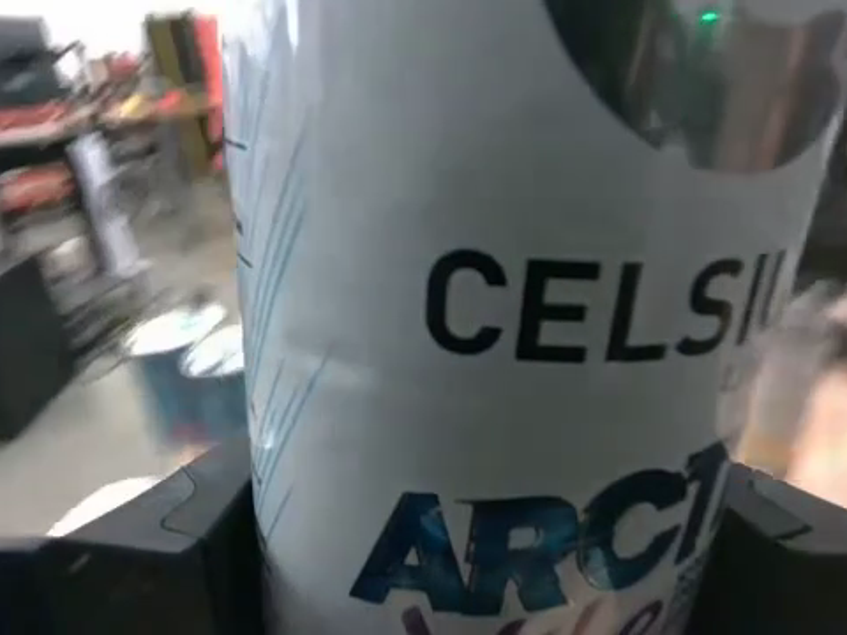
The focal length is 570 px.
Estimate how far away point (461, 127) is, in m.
0.047
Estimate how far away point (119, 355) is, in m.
2.661
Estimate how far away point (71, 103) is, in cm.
295.5
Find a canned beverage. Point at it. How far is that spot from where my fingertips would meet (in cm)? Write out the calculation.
Where the fingertips would meet: pixel (449, 422), depth ≈ 11.0 cm
Canned beverage: pixel (526, 168), depth ≈ 4.7 cm
Forward = object depth - fingertip depth = 4.7 - 11.0 = -6.3 cm
Right of the fingertips ≈ 0.1 cm
Down from the fingertips ≈ -3.2 cm
Total distance = sqrt(forward^2 + right^2 + down^2) = sqrt((-6.3)^2 + 0.1^2 + (-3.2)^2) = 7.1 cm
